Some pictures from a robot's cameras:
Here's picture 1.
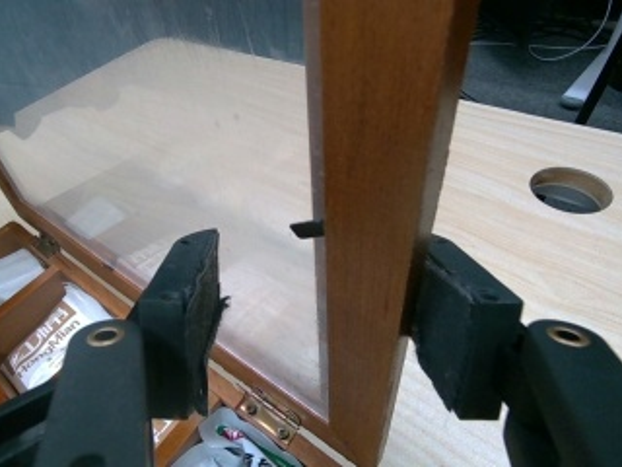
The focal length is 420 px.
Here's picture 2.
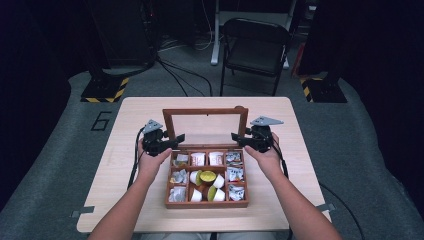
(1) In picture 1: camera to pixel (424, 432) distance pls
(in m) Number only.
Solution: 0.206
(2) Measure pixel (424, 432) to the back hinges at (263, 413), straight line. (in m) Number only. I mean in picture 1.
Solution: 0.087
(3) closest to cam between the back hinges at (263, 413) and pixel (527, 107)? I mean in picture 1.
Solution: back hinges at (263, 413)
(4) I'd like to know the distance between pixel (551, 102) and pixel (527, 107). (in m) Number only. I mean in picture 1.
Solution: 0.085
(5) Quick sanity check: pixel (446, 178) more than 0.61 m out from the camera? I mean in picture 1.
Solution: nope
